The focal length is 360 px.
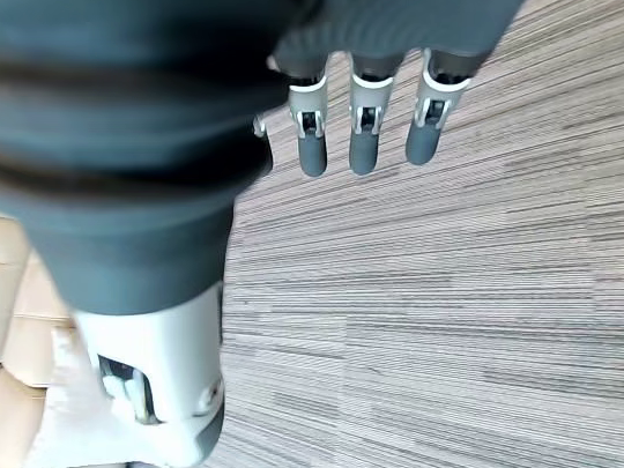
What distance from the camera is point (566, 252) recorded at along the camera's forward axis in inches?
22.97

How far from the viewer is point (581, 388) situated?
20.72 inches

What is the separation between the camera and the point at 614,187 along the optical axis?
1.860 ft

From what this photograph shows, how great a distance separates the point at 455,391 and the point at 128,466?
1.14 meters

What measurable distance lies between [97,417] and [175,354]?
4.030 feet

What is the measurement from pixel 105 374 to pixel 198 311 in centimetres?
2.3

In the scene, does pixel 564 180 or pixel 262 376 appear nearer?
pixel 564 180

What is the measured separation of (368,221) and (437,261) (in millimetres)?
189

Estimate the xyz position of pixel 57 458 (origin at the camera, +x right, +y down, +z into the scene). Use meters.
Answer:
(-0.707, 0.623, 0.968)

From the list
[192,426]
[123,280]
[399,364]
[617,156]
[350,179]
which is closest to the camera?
[123,280]

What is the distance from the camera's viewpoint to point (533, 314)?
0.59 metres

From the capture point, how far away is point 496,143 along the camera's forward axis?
0.70 meters

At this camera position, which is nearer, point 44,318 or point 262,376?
point 262,376

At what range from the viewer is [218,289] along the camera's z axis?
65 millimetres

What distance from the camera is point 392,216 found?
0.80m

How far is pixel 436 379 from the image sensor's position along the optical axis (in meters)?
0.66

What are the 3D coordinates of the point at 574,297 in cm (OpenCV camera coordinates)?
(38.8, 9.5, 56.1)

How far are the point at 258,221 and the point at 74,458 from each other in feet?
2.78

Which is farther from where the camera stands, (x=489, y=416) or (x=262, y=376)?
(x=262, y=376)

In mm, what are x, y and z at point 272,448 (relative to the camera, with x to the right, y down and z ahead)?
(-92, 499, 835)

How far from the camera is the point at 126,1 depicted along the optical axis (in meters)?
0.04

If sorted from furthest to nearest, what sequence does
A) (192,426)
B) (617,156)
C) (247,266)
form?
(247,266) → (617,156) → (192,426)

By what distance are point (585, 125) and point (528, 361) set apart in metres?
0.38
